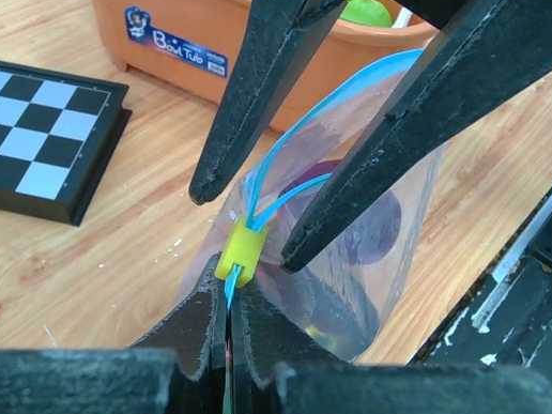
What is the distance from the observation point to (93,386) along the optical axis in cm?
3.2

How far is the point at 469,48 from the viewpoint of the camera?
0.255 feet

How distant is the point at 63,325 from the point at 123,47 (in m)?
0.30

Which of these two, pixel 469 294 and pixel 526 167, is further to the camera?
pixel 526 167

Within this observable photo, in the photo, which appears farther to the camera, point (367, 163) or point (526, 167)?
point (526, 167)

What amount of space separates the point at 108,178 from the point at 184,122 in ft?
0.36

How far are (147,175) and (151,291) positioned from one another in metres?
0.13

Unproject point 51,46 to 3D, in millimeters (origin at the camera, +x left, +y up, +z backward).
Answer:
(277, 199, -547)

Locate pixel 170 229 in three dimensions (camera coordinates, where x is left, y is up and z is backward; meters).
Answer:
(0.099, -0.021, -0.424)

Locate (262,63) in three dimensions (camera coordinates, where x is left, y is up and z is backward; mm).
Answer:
(3, 27, -89)

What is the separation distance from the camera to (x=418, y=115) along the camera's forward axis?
0.09m

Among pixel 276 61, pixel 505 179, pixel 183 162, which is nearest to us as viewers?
pixel 276 61

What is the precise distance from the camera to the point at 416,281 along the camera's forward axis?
0.43m

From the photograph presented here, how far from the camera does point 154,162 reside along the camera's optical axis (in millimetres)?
466

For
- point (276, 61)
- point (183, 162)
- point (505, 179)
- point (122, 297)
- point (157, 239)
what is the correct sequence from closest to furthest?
point (276, 61)
point (122, 297)
point (157, 239)
point (183, 162)
point (505, 179)

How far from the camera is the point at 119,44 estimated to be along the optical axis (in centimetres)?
49.3

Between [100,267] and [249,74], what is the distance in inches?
13.51

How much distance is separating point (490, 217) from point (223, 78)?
12.05 inches

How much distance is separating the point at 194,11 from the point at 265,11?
1.182 ft

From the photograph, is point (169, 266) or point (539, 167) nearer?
point (169, 266)

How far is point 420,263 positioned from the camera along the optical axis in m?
0.44

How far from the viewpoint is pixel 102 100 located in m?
0.46

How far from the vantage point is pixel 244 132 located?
0.319ft
